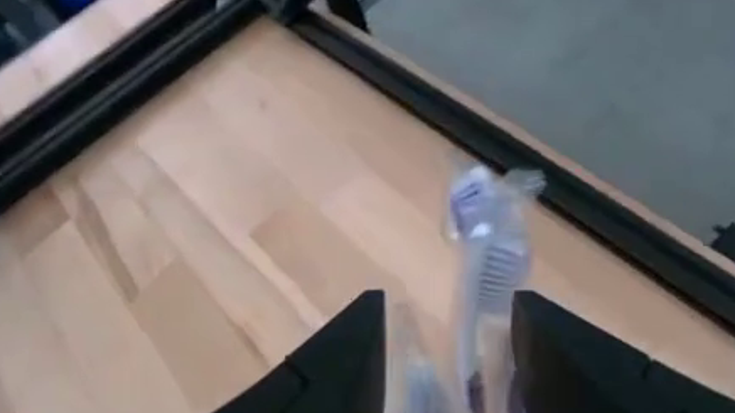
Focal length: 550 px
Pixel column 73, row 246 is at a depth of 43.1 centimeters.
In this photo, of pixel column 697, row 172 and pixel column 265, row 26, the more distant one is pixel column 697, row 172.
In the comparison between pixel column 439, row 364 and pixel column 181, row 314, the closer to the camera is pixel column 439, row 364.
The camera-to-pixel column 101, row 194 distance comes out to 45.2 centimeters.
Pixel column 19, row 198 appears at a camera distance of 47.5 centimeters.
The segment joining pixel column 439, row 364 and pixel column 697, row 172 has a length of 117.4 centimeters.
